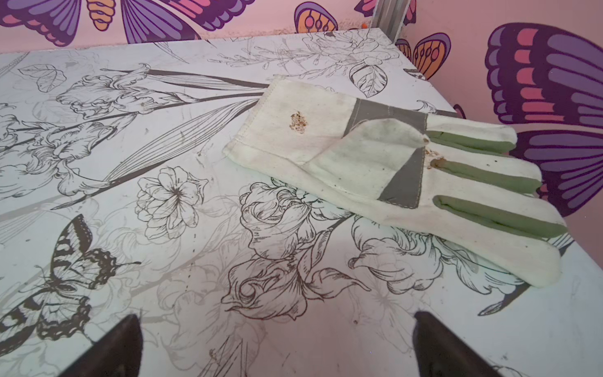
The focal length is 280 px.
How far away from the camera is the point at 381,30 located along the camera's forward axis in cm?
40.7

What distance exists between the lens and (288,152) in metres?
0.24

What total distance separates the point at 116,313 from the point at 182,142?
13.7 cm

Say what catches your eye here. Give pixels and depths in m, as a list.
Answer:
- canvas glove (380, 170): 0.207 m

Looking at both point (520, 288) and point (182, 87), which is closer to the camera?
point (520, 288)

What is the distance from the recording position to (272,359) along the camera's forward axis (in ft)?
0.52

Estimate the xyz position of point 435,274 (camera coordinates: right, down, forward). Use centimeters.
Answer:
(8.9, 5.3, 19.8)

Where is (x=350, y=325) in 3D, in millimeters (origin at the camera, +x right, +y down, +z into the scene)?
(28, 76, 173)

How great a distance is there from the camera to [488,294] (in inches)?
7.67

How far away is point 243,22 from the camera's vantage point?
385 millimetres

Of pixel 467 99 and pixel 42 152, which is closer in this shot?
pixel 42 152

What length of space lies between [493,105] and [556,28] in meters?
0.08

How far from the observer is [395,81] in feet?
1.08

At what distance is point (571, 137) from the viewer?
0.847 ft

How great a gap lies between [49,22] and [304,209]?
1.315 ft

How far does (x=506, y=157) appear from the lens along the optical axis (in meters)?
0.25

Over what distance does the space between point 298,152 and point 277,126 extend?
4.0cm
